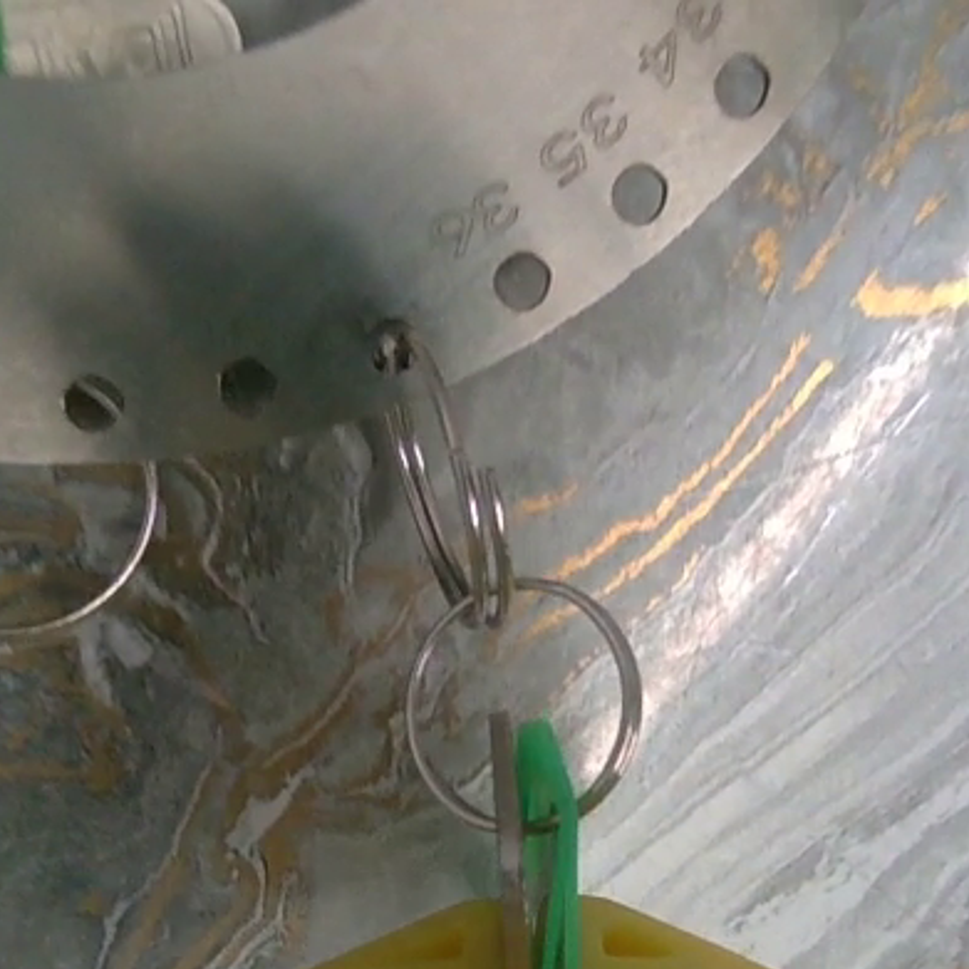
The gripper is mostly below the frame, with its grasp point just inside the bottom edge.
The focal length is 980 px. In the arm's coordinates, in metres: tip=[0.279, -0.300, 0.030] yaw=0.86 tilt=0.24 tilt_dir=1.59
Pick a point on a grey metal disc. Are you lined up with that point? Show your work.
Grey metal disc: pixel (197, 236)
Spot straight below the gripper: (507, 886)
Gap right in the picture ≈ -0.025 m
Gap up in the picture ≈ 0.066 m
Picture right, in the arm's axes = (cos(yaw), sin(yaw)) = (cos(0.86), sin(0.86)) = (0.652, 0.758)
Picture up, in the arm's axes = (-sin(yaw), cos(yaw)) = (-0.758, 0.652)
Move = gap right × picture right + gap up × picture up = -0.025 × (0.652, 0.758) + 0.066 × (-0.758, 0.652) = (-0.066, 0.024) m
New position = tip + move = (0.279, -0.300) + (-0.066, 0.024) = (0.213, -0.276) m
Distance to move = √((-0.066)² + 0.024²) = 0.070 m
Lined up (within 0.02 m)? 0.070 ≥ 0.02, so no
